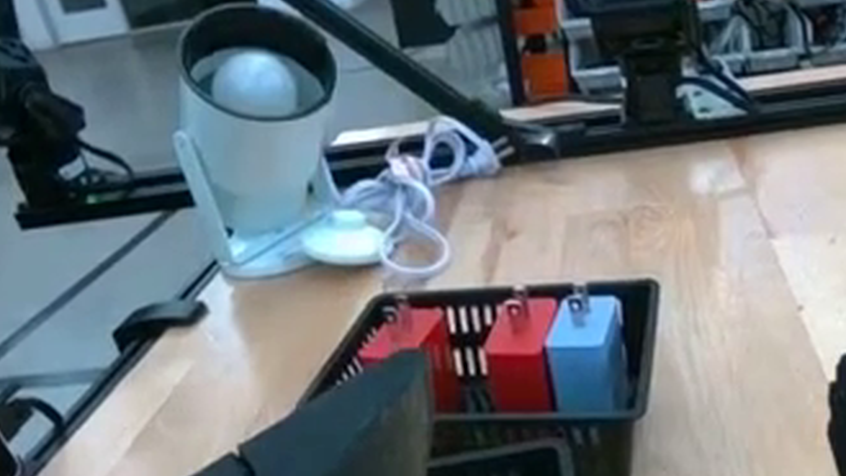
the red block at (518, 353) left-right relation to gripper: Left
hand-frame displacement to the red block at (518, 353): Left 0.025 m, then down 0.125 m, then forward 0.235 m
